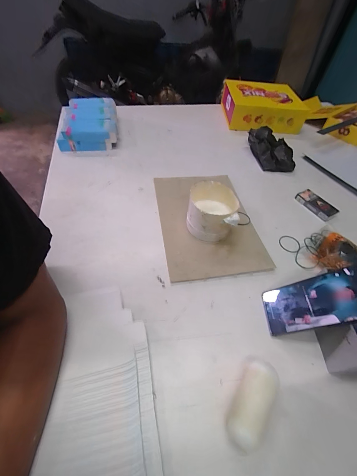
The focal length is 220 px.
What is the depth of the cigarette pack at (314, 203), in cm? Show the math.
Opposite edges: (299, 192), (333, 217)
True size ~ 10.7 cm
Apparent size = sqrt((333 - 299)**2 + (217 - 192)**2) = 42 px
Distance from the camera = focal length * true size / apparent size = 220 * 10.7 / 42 = 56.0 cm
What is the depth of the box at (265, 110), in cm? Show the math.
Opposite edges: (220, 104), (309, 111)
True size ~ 35.1 cm
Apparent size = sqrt((309 - 220)**2 + (111 - 104)**2) = 89 px
Distance from the camera = focal length * true size / apparent size = 220 * 35.1 / 89 = 86.8 cm
